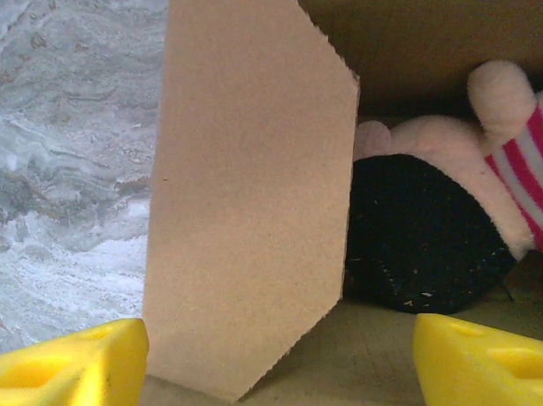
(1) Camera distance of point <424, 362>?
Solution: 8.5 cm
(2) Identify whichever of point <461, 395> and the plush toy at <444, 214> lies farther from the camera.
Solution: the plush toy at <444, 214>
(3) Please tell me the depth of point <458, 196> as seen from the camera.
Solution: 16.6 cm
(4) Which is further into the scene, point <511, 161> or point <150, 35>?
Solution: point <150, 35>
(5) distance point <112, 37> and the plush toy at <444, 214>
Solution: 29.4 cm
